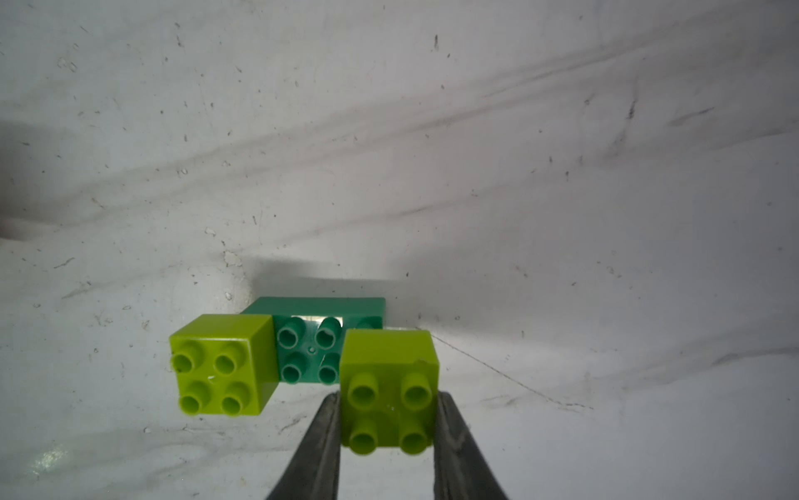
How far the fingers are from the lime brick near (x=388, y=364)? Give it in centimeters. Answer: about 2.1 cm
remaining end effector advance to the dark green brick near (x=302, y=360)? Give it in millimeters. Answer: about 25 mm
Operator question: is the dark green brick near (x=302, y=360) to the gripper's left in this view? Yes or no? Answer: yes
